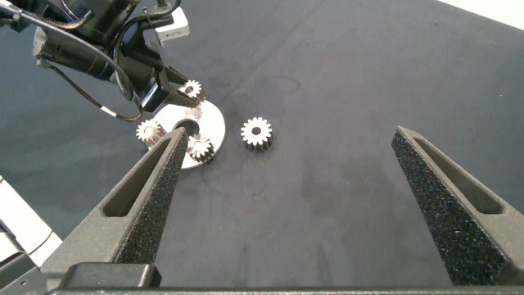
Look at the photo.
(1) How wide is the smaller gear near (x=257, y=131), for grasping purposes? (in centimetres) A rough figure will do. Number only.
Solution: 5
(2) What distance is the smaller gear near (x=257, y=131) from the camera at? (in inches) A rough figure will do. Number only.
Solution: 17
